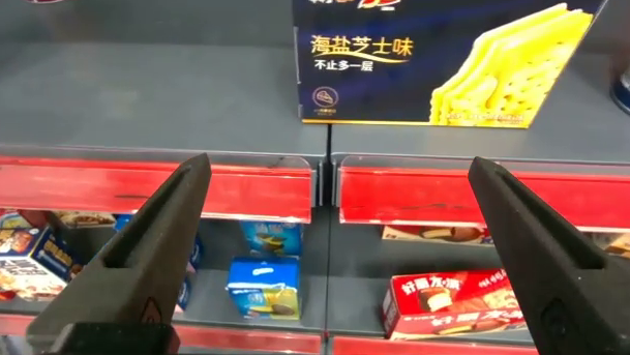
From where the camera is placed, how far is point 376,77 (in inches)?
8.31

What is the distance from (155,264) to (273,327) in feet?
1.644

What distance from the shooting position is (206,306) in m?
0.550

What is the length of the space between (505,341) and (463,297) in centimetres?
13.1

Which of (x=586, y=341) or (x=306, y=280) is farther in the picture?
(x=306, y=280)

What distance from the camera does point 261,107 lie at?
0.258m

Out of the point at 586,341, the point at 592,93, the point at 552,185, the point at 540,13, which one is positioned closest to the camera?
the point at 586,341

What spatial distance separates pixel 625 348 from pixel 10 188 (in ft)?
1.083

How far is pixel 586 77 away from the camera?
0.267 metres

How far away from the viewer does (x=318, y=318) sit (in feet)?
1.787

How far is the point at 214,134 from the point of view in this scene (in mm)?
242

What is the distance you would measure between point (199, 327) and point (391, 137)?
46.4cm

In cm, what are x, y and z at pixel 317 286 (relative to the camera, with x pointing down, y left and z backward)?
(18.6, -0.4, -57.7)

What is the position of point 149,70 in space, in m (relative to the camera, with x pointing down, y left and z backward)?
(-0.093, 0.144, -0.292)

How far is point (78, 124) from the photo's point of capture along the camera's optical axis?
0.833 ft

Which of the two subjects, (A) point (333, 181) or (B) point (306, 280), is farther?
(B) point (306, 280)

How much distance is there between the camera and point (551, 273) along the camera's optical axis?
80 millimetres

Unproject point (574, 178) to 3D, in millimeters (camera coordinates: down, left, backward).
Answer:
(1, -164, -209)

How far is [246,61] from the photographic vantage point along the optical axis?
0.295 meters

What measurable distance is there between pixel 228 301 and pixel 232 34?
416 mm

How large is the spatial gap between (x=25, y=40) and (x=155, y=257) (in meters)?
0.380

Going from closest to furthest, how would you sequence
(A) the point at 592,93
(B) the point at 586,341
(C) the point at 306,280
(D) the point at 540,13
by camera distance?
(B) the point at 586,341
(D) the point at 540,13
(A) the point at 592,93
(C) the point at 306,280
